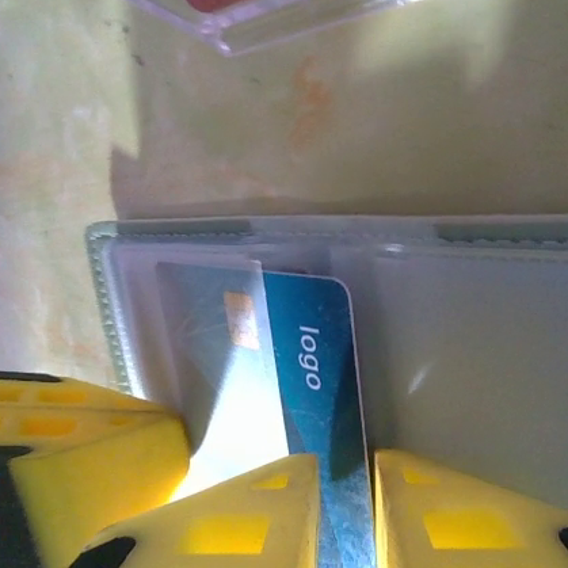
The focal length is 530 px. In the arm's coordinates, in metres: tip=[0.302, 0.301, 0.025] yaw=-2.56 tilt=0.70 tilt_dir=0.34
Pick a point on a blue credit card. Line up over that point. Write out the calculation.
Blue credit card: pixel (312, 366)
Going straight down, the gripper lands at: (362, 463)
Error right in the picture: about -0.011 m
Error up in the picture: about 0.016 m
Picture right, in the arm's axes = (cos(yaw), sin(yaw)) = (cos(-2.56), sin(-2.56)) = (-0.836, -0.549)
Picture up, in the arm's axes = (-sin(yaw), cos(yaw)) = (0.549, -0.836)
Move = error right * picture right + error up * picture up = -0.011 * (-0.836, -0.549) + 0.016 * (0.549, -0.836) = (0.018, -0.007) m
Goal = tip + move = (0.302, 0.301) + (0.018, -0.007) = (0.320, 0.294) m
Distance to move = sqrt(0.018^2 + (-0.007)^2) = 0.019 m
Lined up before the move (within 0.02 m)? 0.019 < 0.02, so yes
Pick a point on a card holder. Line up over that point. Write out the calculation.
Card holder: pixel (549, 353)
Going straight down, the gripper lands at: (362, 463)
Error right in the picture: about 0.030 m
Error up in the picture: about 0.027 m
Picture right, in the arm's axes = (cos(yaw), sin(yaw)) = (cos(-2.56), sin(-2.56)) = (-0.836, -0.549)
Picture up, in the arm's axes = (-sin(yaw), cos(yaw)) = (0.549, -0.836)
Move = error right * picture right + error up * picture up = 0.030 * (-0.836, -0.549) + 0.027 * (0.549, -0.836) = (-0.010, -0.039) m
Goal = tip + move = (0.302, 0.301) + (-0.010, -0.039) = (0.292, 0.262) m
Distance to move = sqrt((-0.010)^2 + (-0.039)^2) = 0.040 m
Lined up before the move (within 0.02 m)? 0.040 >= 0.02, so no
